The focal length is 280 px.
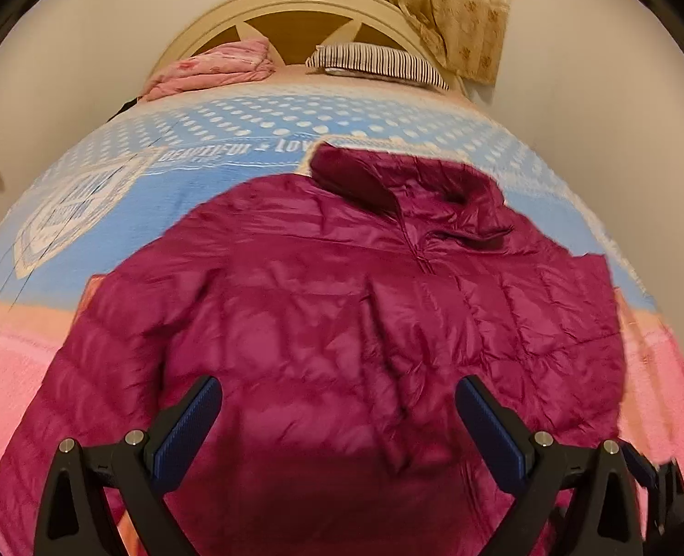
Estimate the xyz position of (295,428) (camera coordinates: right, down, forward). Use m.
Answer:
(-0.026, 0.083, 0.139)

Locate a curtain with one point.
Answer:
(453, 20)

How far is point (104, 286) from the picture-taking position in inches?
7.45

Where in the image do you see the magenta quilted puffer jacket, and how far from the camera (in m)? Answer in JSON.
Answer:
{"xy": [334, 310], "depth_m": 0.189}

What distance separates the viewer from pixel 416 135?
20.64 inches

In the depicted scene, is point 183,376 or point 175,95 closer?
point 183,376

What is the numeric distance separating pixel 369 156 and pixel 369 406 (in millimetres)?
276

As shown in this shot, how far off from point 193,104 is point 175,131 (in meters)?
0.257

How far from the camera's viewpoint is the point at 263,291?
0.192 meters

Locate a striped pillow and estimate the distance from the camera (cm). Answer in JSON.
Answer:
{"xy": [380, 64], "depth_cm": 94.4}

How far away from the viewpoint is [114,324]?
16.3 centimetres

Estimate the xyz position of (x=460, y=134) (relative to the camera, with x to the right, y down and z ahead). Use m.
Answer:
(0.292, -0.359, 0.593)

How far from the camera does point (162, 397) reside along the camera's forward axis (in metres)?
0.148

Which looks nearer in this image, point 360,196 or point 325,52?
point 360,196

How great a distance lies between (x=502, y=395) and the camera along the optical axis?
159 millimetres

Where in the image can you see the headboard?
[315, 20]

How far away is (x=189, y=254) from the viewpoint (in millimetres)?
205

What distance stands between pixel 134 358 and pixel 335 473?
0.147m

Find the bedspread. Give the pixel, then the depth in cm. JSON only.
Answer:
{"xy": [104, 218], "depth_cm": 28.0}

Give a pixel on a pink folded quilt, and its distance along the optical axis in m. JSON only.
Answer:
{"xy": [215, 69], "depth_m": 0.814}

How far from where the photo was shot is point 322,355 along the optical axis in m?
0.167

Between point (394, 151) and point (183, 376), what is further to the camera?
point (394, 151)

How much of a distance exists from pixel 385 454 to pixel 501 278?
0.612ft
